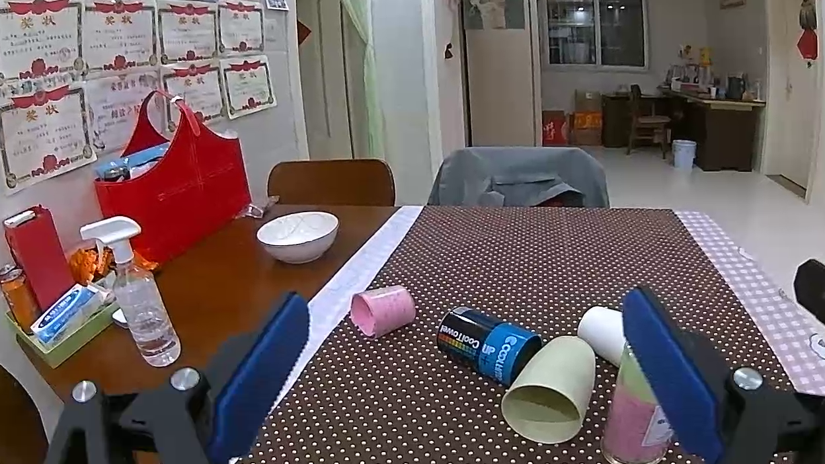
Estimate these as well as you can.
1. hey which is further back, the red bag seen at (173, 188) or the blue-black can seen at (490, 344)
the red bag
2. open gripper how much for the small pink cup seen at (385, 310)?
2.2 inches
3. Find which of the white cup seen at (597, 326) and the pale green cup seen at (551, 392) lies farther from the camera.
the white cup
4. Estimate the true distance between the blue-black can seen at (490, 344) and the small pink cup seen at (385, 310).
5.4 inches
